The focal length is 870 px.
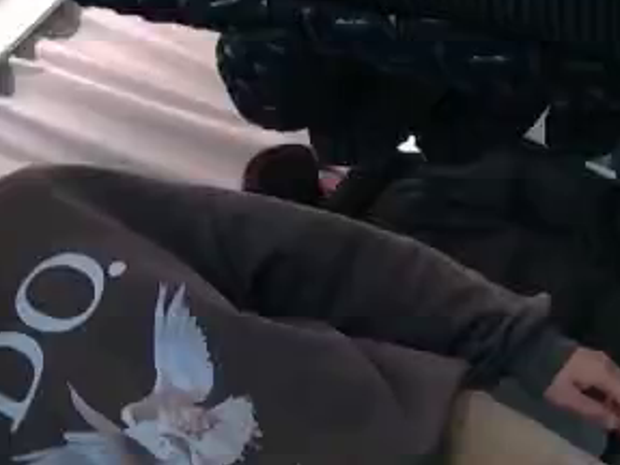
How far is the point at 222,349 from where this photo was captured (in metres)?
0.69

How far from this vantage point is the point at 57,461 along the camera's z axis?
0.64 meters

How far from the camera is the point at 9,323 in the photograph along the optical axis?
2.236ft

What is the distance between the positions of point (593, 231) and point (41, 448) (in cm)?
91.6

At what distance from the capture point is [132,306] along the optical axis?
694 millimetres

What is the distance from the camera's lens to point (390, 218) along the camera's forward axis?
136.5cm

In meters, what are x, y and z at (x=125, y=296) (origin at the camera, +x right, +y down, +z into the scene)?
(-0.145, 0.051, 0.698)

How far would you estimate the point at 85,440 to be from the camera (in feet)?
2.11

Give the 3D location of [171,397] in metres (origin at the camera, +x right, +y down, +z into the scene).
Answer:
(-0.105, 0.126, 0.664)

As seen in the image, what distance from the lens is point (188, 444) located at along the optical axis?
65.2cm

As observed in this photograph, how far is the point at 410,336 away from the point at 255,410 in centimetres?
17.7

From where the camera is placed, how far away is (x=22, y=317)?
0.68 metres

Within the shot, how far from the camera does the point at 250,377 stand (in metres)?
0.69

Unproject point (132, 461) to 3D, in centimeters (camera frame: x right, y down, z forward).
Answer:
(-13.0, 16.9, 64.2)
